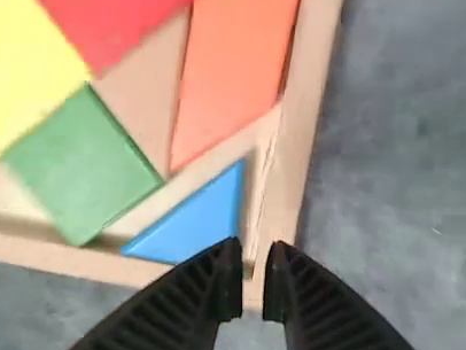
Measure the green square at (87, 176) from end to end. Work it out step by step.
Actual size ≈ 3.5 cm
Opposite edges: (42, 122), (120, 216)
Size in pixels = √((120 − 42)² + (216 − 122)²) = 122 px
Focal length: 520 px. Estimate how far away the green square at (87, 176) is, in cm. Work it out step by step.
Distance = focal length × actual size ÷ size in pixels = 520 × 3.5 ÷ 122 = 14.9 cm
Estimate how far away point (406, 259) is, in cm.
15.8
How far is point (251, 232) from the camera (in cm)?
15.5
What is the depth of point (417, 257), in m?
0.157
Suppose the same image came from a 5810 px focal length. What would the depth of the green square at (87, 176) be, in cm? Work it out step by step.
Distance = focal length × actual size ÷ size in pixels = 5810 × 3.5 ÷ 122 = 166.7 cm
